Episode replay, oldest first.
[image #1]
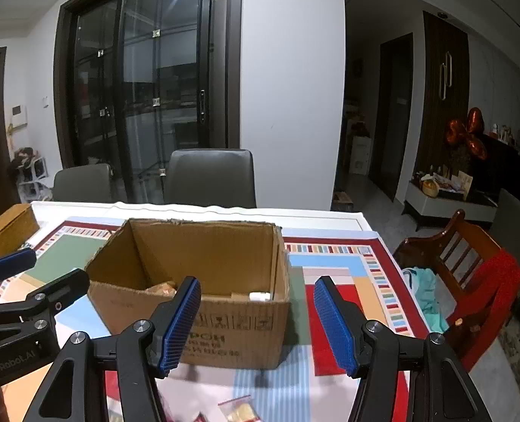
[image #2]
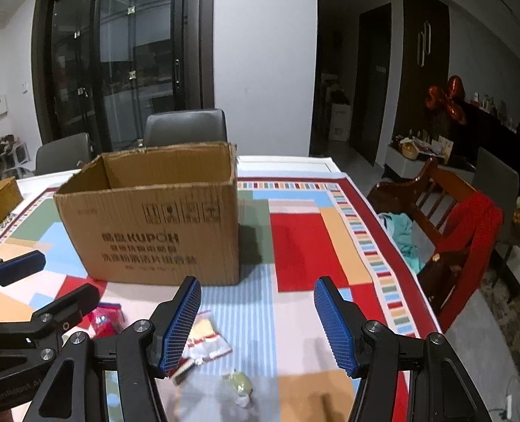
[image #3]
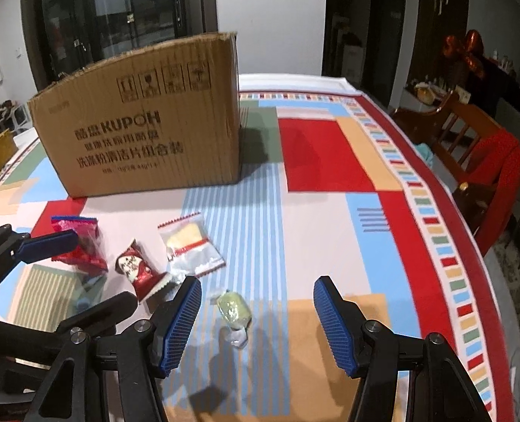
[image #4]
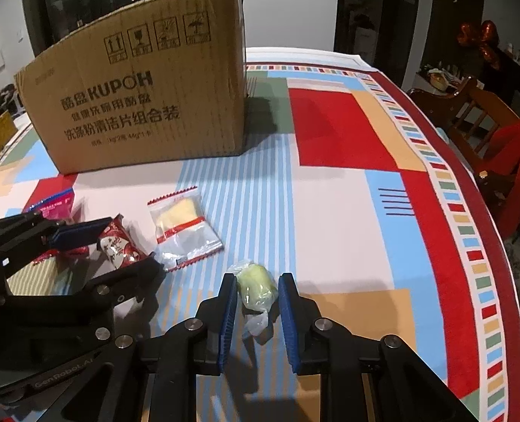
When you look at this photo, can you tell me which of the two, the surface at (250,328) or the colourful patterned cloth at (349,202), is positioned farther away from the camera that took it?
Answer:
The more distant is the colourful patterned cloth at (349,202).
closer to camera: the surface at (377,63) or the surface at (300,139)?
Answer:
The surface at (300,139) is nearer the lens.
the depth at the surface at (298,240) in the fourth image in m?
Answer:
Its depth is about 0.160 m.
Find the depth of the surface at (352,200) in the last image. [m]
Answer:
0.180 m from the camera.
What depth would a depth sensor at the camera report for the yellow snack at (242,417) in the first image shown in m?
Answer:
It's roughly 0.195 m from the lens.
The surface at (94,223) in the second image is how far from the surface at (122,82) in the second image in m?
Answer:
About 1.570 m, straight-line.
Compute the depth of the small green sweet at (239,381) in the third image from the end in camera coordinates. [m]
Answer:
Its depth is about 0.186 m.
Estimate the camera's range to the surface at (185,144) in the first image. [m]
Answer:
About 1.498 m.
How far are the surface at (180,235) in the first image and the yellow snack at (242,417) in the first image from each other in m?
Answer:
I get 0.267 m.
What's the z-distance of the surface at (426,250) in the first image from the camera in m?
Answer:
Looks like 0.624 m.
